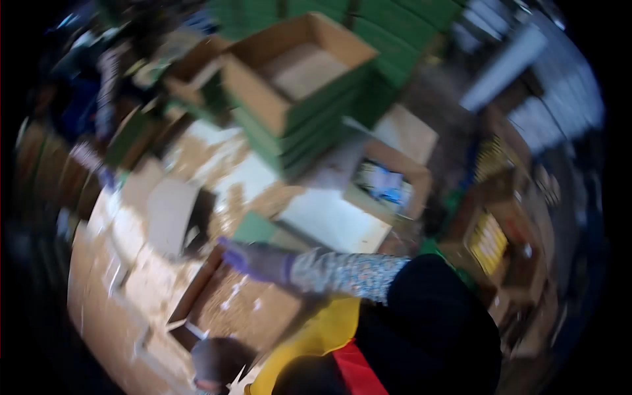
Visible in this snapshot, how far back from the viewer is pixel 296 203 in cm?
68.2

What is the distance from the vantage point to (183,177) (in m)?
0.689

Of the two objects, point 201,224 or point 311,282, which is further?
point 201,224

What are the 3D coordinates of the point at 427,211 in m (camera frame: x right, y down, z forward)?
(0.875, 0.150, 1.323)

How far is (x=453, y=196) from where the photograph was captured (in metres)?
1.264

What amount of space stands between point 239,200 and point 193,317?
0.416 metres

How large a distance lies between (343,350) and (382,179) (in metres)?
0.564

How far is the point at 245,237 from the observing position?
509 millimetres

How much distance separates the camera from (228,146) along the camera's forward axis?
29.07 inches

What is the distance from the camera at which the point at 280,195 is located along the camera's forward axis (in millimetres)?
682

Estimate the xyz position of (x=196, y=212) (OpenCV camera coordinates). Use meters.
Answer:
(-0.386, 0.072, 0.612)

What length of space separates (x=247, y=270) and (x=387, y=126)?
0.732 m

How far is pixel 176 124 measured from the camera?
678 millimetres

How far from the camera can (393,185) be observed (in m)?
0.659

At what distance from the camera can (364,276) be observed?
315 millimetres

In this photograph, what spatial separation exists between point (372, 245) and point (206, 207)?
0.597 meters

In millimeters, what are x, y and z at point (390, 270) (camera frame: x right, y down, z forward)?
(140, 136, 311)

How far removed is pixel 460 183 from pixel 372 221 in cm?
124.8

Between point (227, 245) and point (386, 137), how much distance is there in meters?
0.698
